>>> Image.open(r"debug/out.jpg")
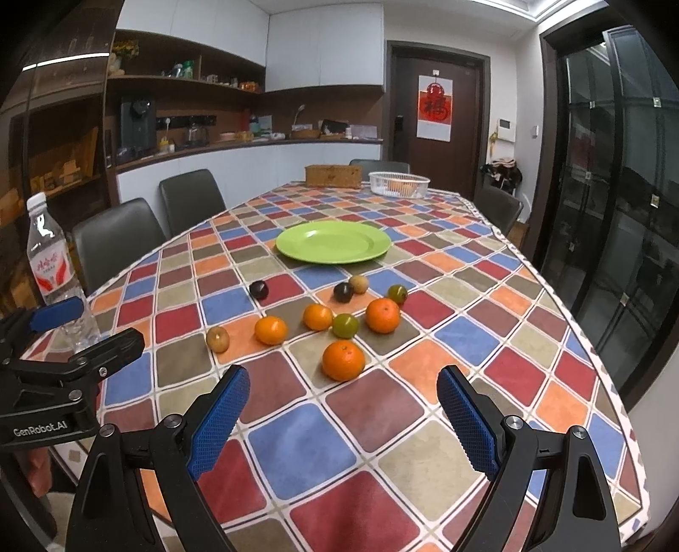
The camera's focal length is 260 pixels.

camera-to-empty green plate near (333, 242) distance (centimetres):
52.3
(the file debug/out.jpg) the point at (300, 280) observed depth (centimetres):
39.7
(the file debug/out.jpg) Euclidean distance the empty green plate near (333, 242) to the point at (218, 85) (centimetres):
184.6
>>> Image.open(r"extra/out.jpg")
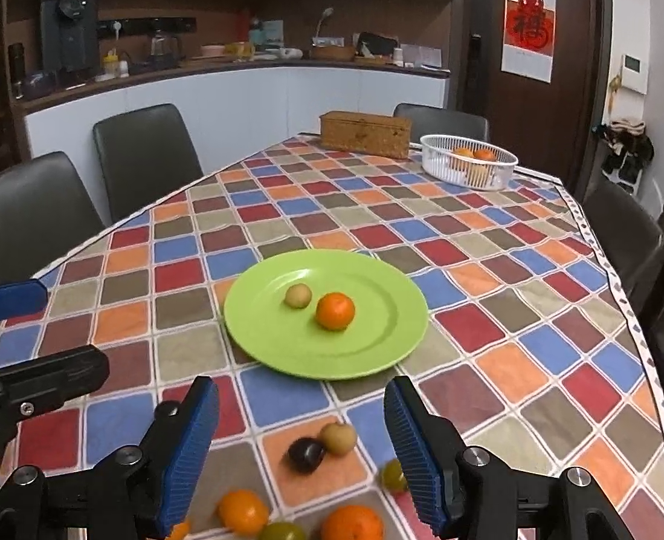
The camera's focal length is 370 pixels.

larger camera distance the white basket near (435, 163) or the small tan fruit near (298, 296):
white basket
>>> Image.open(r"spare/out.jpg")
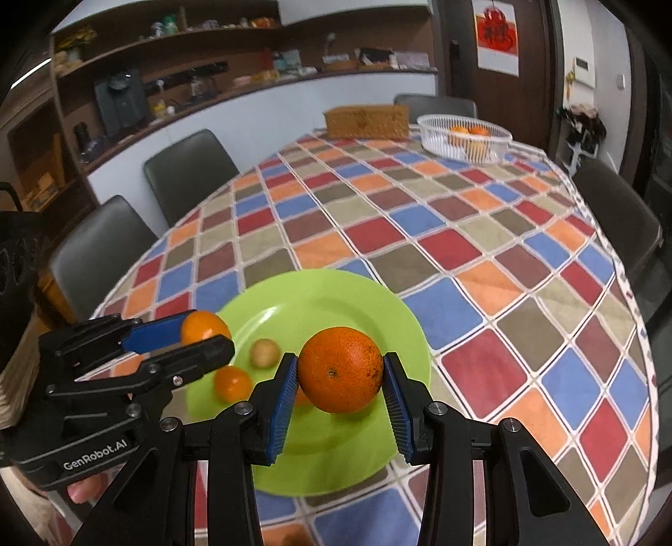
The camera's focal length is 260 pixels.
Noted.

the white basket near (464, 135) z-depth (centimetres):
45.0
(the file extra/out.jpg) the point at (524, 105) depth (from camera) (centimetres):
198.8
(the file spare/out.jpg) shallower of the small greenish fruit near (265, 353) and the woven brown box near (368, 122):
small greenish fruit
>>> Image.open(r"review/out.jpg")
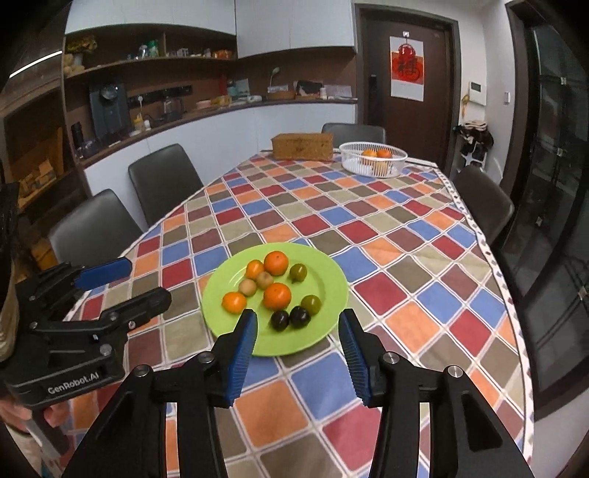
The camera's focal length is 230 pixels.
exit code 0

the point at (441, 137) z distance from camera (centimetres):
174.3
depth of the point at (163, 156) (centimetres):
95.3
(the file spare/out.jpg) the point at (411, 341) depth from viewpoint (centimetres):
21.2
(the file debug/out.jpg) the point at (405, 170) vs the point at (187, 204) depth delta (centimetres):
33.0
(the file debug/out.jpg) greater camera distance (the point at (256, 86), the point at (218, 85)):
point at (256, 86)
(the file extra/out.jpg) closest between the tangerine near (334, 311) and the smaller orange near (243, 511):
smaller orange
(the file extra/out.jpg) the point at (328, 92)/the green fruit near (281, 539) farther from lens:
point at (328, 92)
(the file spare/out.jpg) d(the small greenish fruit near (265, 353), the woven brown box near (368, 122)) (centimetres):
72.0
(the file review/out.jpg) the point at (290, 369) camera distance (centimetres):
25.5
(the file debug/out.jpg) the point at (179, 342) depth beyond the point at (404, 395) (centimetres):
4.4
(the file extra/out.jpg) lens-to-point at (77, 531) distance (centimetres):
17.5
